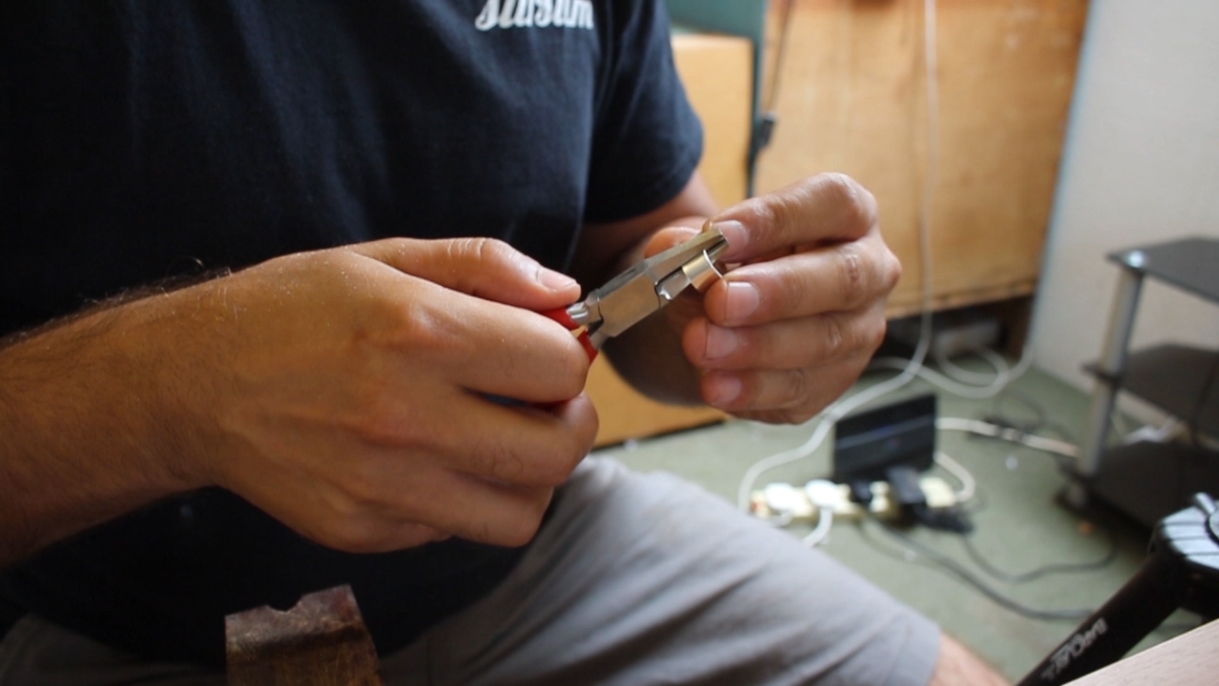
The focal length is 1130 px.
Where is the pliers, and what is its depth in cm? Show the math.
Location: (644, 291)
Edges: (571, 329), (727, 242)
Size in the image = √((727 − 571)² + (329 − 242)²) = 179 px
Real size ≈ 5.0 cm
Depth = focal length × real size ÷ size in the image = 1130 × 5.0 ÷ 179 = 31.6 cm
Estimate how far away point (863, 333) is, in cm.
36.3
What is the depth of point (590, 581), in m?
0.401
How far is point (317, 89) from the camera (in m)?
0.349
